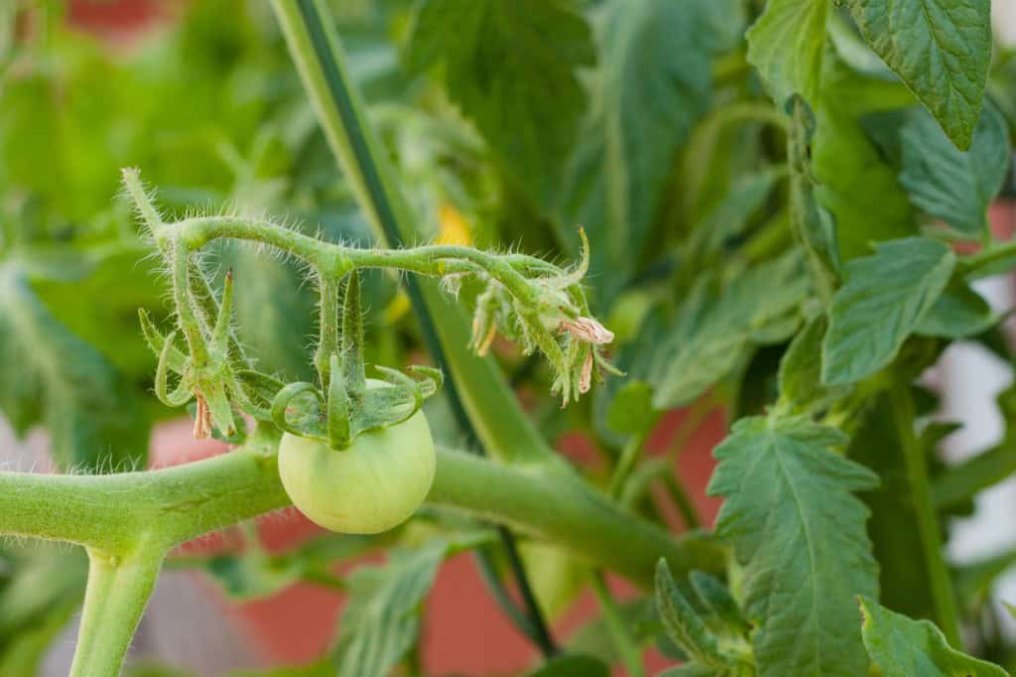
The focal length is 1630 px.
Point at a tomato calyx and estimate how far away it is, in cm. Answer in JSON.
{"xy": [350, 388], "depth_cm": 27.0}
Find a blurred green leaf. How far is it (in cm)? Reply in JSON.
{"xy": [798, 543], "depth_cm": 30.5}
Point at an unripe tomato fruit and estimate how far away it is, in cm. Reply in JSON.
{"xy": [360, 474], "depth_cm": 26.6}
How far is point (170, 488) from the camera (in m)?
0.29
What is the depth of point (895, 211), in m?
0.35
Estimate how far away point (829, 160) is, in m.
0.35
